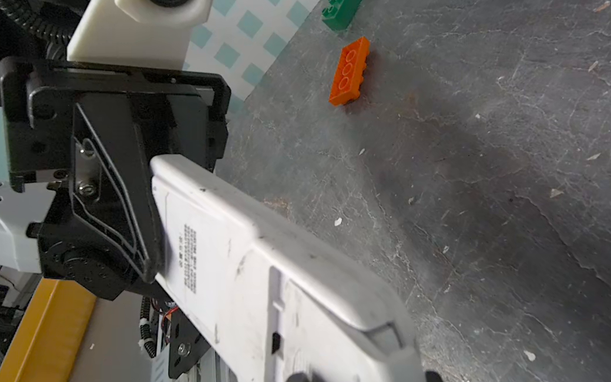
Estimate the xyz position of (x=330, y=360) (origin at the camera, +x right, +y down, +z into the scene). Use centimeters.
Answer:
(0.6, 3.5, 8.8)

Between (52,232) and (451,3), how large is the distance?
0.380 meters

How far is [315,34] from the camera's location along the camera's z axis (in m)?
0.509

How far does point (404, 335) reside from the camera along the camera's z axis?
0.271ft

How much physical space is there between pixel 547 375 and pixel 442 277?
72 millimetres

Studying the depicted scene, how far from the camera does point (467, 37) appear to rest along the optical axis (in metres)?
0.283

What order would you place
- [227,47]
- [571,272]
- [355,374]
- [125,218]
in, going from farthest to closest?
[227,47] > [125,218] > [571,272] > [355,374]

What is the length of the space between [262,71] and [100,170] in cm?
50.8

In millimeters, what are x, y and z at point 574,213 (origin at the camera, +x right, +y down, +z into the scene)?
(131, 10, 175)

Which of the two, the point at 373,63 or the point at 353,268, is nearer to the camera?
the point at 353,268

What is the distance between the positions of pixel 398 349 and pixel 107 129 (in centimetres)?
15.8

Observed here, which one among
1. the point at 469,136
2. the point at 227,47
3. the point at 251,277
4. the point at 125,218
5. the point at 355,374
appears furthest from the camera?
the point at 227,47

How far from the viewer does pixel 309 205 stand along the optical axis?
1.178ft

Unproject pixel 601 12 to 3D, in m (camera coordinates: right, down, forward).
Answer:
(0.172, -0.098, 0.203)

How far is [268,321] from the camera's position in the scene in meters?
0.112

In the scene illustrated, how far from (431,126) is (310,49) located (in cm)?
27.0

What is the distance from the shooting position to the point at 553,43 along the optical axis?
0.723 ft

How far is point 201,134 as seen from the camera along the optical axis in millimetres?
209

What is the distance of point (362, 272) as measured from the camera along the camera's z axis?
0.095 metres

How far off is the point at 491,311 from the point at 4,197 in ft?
1.298

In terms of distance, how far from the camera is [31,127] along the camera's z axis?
0.653ft

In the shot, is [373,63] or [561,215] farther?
[373,63]

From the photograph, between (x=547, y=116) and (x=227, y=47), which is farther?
(x=227, y=47)
